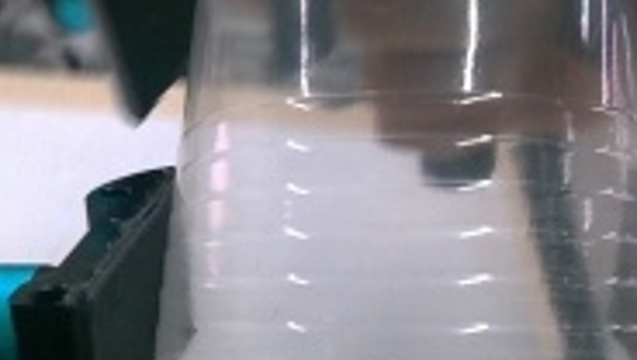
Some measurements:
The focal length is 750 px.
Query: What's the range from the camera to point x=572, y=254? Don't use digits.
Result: eighty-one millimetres
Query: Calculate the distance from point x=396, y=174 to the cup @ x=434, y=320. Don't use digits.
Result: seventeen millimetres
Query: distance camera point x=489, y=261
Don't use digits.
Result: eighty-two millimetres
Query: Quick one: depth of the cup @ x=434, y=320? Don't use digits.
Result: eighty-one millimetres
